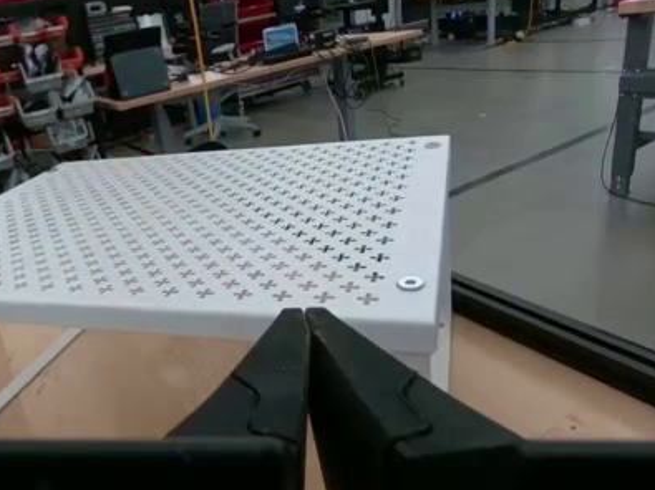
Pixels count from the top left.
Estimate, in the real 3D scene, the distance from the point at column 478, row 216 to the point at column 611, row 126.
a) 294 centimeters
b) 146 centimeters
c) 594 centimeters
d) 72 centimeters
b
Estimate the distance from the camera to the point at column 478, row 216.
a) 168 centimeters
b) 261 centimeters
b
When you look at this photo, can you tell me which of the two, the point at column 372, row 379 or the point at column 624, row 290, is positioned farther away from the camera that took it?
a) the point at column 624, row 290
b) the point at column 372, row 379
a
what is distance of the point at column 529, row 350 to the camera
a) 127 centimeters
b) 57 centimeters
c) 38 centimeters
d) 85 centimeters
c
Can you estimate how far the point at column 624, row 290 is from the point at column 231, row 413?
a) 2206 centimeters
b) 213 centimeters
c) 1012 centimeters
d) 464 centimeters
b
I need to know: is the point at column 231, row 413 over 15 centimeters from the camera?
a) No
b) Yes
a
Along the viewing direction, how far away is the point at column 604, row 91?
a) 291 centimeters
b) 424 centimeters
b
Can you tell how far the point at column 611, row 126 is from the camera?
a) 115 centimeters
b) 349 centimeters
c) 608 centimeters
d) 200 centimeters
b
